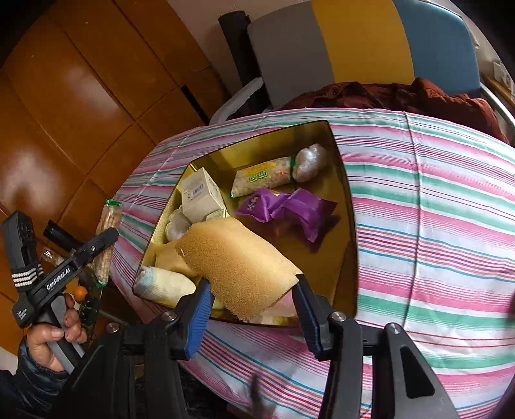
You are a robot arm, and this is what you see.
Q: If a photographer sorted just the purple foil pouch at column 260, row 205 and the tan sponge into near and far layers, would the purple foil pouch go in the foreground or the background?
A: the background
Q: Towing the tan sponge and the purple foil pouch away from the lens together, is the purple foil pouch the trailing one?
A: no
Q: Ranking the objects by how close they appear to the image's bottom edge, closest first, does the tan sponge rank above the purple foil pouch?
A: yes
Q: With a dark bar growing down from the image's top, would the tan sponge stay uncovered longer than the purple foil pouch?
A: yes
